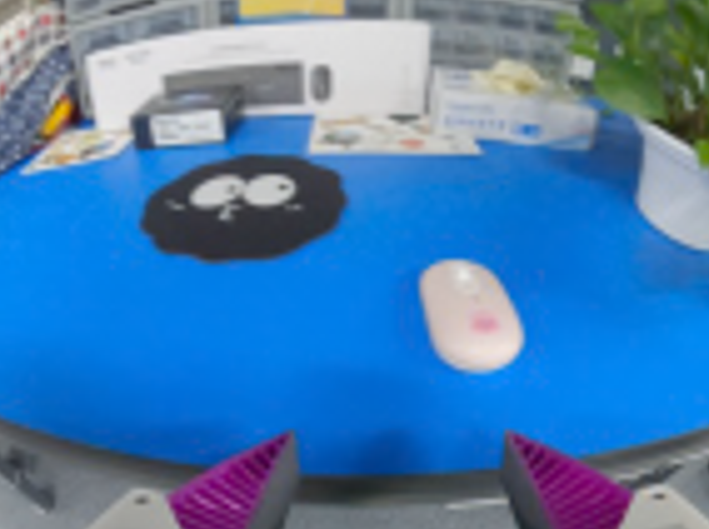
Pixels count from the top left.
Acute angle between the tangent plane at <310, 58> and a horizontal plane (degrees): 89
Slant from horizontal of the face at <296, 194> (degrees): 2
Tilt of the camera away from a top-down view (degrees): 51
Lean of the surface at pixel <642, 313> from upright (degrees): 90
